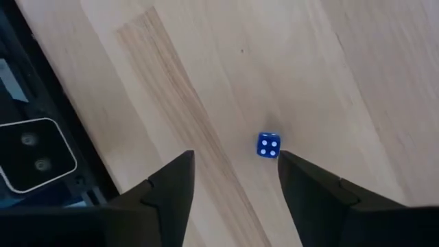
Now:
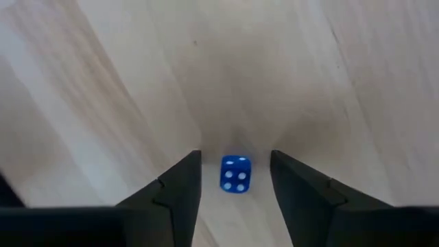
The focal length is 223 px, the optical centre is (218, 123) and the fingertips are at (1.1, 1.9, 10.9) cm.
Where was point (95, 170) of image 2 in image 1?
[165, 146]
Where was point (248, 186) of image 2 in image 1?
[278, 152]
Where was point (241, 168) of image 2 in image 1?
[273, 139]
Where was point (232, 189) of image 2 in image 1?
[266, 153]
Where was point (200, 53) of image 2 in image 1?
[245, 58]
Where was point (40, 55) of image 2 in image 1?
[134, 60]
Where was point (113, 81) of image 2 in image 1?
[183, 79]
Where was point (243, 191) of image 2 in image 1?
[275, 156]
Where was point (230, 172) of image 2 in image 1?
[265, 141]
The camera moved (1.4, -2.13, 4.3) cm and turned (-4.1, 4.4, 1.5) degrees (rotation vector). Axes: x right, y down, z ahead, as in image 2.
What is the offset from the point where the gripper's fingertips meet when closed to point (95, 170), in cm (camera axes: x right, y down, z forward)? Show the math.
Match in image 1: (165, 146)
Lens distortion: small
Corrected for the turn = (165, 146) rotated by (4.1, -4.4, -1.5) degrees = (147, 132)
Disparity in x = 147 − 95 = 52 px
Pixels from centre = 147 − 218 = -71 px
Depth = (focal length × move right − pixels from centre × move ahead) / disparity = (223 × 1.4 − (-71) × 4.3) / 52 = (312.2 − (-305.3)) / 52 = 617.5 / 52 = 11.9 cm
Right of the camera = (x − centre x) × depth / focal length = (95 − 218) × 11.9 / 223 = -6.6 cm
Down from the camera = (y − centre y) × depth / focal length = (170 − 123) × 11.9 / 223 = 2.5 cm
Offset = (right, down, depth) − fingertips = (-6.6, 2.5, 11.9) − (1.1, 1.9, 10.9) = (-7.7, 0.6, 1.0) cm
Between the fingers? no
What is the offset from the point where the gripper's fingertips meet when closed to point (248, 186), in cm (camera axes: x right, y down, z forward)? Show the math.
Match in image 1: (278, 152)
Lens distortion: small
Corrected for the turn = (278, 152) rotated by (4.1, -4.4, -1.5) degrees = (260, 134)
Disparity in y = 134 − 186 = -52 px
Pixels from centre = 134 − 123 = 11 px
Depth = (focal length × move down − pixels from centre × move ahead) / disparity = (223 × (-2.13) − 11 × 4.3) / (-52) = (-474.99 − 47.3) / (-52) = -522.29 / (-52) = 10.0 cm
Right of the camera = (x − centre x) × depth / focal length = (248 − 218) × 10.0 / 223 = 1.3 cm
Down from the camera = (y − centre y) × depth / focal length = (186 − 123) × 10.0 / 223 = 2.8 cm
Offset = (right, down, depth) − fingertips = (1.3, 2.8, 10.0) − (1.1, 1.9, 10.9) = (0.2, 0.9, -0.9) cm
Between the fingers? yes
